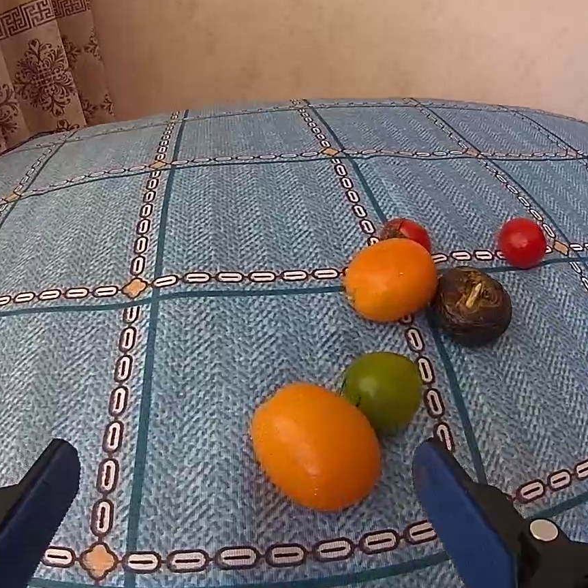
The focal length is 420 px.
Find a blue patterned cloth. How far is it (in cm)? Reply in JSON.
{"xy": [116, 290], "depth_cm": 20.7}
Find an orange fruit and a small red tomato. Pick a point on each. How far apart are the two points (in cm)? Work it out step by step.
Orange fruit: pixel (316, 447), depth ≈ 11.7 cm
Small red tomato: pixel (520, 241), depth ≈ 18.7 cm
Offset in the image plane ≈ 15.3 cm
Depth offset = 18.7 - 11.7 = 7.0 cm
Total distance = sqrt(offset in the image plane^2 + depth offset^2) = sqrt(15.3^2 + 7.0^2) = 16.8 cm
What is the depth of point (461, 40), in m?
0.797
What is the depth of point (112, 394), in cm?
16.5
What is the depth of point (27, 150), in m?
0.375
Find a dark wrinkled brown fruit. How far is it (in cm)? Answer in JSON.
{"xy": [471, 306], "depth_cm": 15.9}
